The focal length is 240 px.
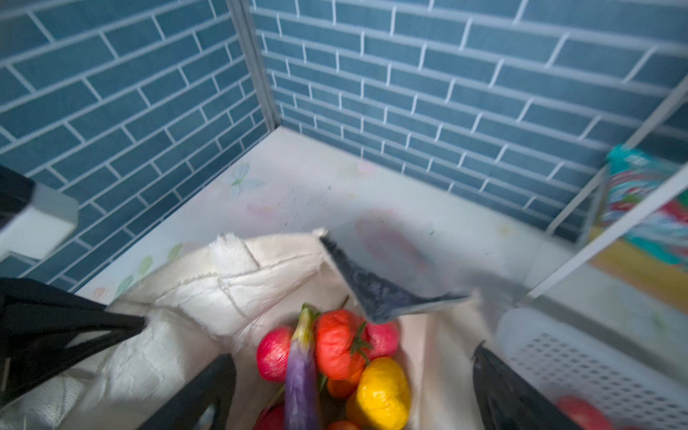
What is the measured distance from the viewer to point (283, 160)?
2.151ft

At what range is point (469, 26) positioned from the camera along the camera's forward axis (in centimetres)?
37.0

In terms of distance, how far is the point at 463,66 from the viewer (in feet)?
1.337

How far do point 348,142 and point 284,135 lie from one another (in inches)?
7.79

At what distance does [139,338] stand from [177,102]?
0.517 metres

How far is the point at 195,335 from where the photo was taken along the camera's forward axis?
252 millimetres

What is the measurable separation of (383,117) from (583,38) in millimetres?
333

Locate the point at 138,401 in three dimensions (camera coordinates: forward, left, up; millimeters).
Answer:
(207, 182, -141)

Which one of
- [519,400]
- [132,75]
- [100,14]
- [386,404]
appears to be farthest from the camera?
[132,75]

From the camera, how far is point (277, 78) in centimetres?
66.1

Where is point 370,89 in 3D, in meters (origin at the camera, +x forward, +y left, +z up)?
(0.529, -0.046, 0.277)

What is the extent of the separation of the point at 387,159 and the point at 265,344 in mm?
502

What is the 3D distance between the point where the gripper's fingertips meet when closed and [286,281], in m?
0.152

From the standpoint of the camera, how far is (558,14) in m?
0.314

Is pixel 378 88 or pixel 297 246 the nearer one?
pixel 297 246

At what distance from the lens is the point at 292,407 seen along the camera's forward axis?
0.218 metres

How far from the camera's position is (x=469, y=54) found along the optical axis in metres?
0.392

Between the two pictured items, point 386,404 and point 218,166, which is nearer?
point 386,404

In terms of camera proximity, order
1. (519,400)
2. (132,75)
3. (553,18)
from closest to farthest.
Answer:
(519,400) < (553,18) < (132,75)

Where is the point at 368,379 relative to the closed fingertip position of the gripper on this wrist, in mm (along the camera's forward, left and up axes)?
(165, -21, -104)

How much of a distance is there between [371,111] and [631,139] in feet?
1.438

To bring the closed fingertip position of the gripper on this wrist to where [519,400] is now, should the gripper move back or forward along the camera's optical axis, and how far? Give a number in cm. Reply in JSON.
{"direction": "back", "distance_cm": 3.1}

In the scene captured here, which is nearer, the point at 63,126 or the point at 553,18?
the point at 553,18

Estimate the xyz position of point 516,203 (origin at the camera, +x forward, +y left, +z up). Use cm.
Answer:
(52.0, -35.7, 4.4)

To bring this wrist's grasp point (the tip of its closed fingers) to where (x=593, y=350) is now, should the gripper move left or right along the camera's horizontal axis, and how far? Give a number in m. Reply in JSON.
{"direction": "right", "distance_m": 0.288}

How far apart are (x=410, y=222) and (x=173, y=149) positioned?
569 millimetres

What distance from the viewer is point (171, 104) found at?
529 mm
